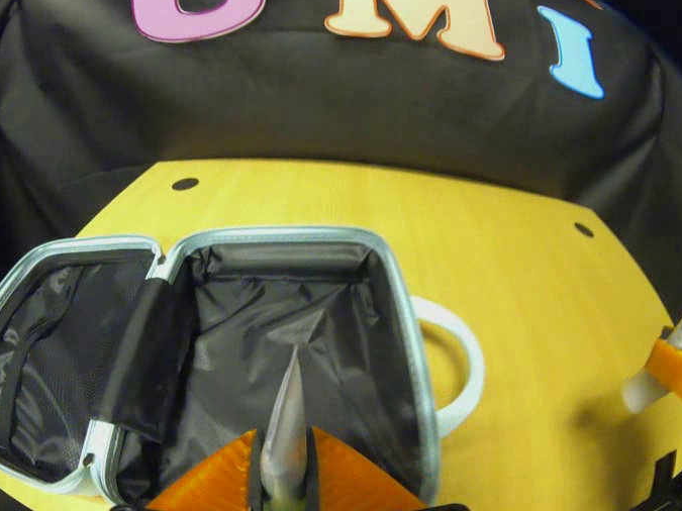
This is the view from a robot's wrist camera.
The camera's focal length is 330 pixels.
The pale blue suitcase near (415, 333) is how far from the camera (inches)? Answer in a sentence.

The pale blue suitcase near (415, 333) sits 9.6in from the camera.

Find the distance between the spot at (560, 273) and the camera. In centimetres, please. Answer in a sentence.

From the lens, the spot at (560, 273) is about 46.0cm away.

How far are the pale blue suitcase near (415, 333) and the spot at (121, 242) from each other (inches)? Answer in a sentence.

In the real scene, the pale blue suitcase near (415, 333) and the spot at (121, 242) are separated by 13.4in, point to point.

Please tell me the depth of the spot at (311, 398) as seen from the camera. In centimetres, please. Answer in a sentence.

The spot at (311, 398) appears at a camera distance of 25.4cm.

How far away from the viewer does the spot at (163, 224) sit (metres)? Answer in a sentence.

Relative to the camera, the spot at (163, 224) sits at a depth of 0.466m.

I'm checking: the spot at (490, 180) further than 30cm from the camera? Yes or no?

yes

